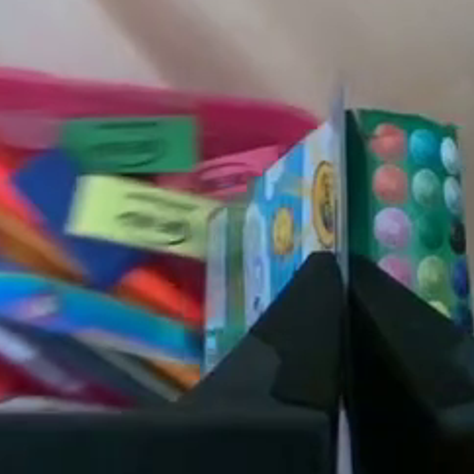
> Is the green eraser at column 118, row 145 too wide for gripper fingers that max out at 1.5 in?
a: No
b: Yes
a
> Which is it in the photo: is the green eraser at column 118, row 145 to the left or to the right of the blue eraser at column 46, row 179?
a: left
b: right
b
